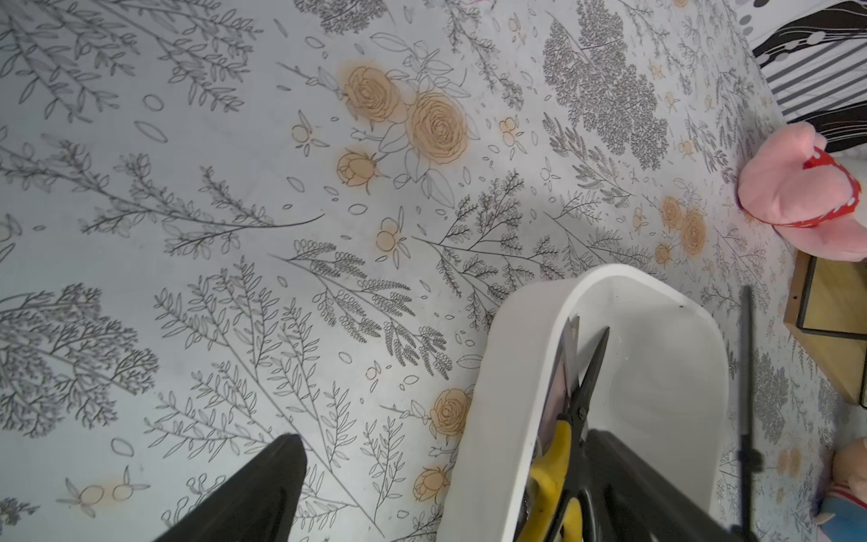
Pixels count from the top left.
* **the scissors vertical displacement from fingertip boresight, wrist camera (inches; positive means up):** -3
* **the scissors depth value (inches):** 7
